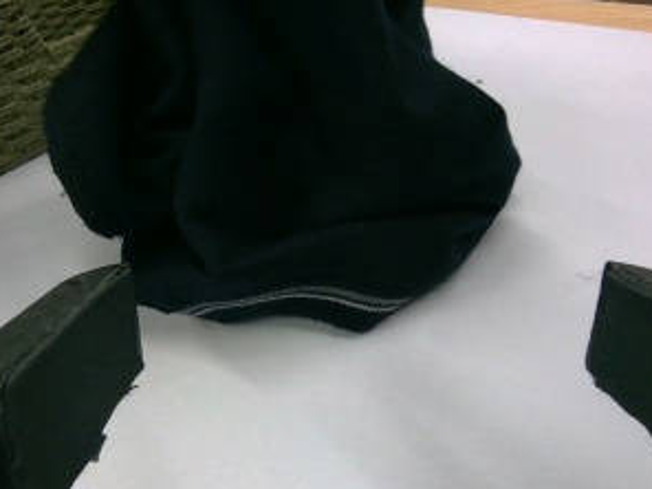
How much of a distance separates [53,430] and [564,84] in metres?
0.337

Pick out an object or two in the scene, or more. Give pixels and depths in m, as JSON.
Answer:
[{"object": "hem", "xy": [294, 302], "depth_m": 0.212}]

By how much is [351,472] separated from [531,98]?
25.6 cm

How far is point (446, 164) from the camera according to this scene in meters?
0.203

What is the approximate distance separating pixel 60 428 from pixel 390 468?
121 mm

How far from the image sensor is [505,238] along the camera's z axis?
226 mm

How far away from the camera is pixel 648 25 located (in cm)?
38.4

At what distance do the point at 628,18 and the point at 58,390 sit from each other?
487 mm

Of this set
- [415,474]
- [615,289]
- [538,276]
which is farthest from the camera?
[538,276]

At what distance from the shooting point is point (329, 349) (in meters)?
0.202

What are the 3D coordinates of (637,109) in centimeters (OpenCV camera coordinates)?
(17.9, -7.8, 27.6)

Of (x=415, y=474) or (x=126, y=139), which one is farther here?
(x=126, y=139)

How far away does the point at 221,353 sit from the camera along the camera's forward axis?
0.694ft

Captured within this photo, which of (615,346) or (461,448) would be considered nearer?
(615,346)

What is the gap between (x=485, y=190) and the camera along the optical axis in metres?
0.216

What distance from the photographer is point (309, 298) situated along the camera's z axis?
20.8 centimetres

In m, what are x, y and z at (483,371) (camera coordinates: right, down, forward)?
(0.059, 0.048, 0.181)

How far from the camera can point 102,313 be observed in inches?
3.16
